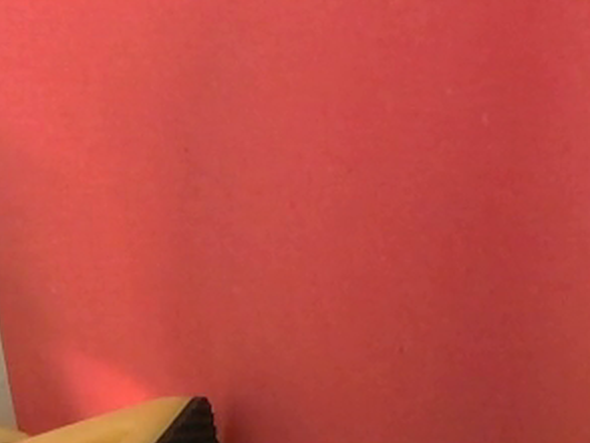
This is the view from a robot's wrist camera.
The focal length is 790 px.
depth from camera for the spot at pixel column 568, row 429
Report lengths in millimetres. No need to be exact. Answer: In this image, the depth of the spot at pixel column 568, row 429 is roughly 88 millimetres.
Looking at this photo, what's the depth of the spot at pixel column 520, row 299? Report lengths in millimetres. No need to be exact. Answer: The depth of the spot at pixel column 520, row 299 is 84 millimetres.
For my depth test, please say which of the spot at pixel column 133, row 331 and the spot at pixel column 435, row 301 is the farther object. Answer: Measured from the camera, the farther of the spot at pixel column 133, row 331 and the spot at pixel column 435, row 301 is the spot at pixel column 133, row 331.
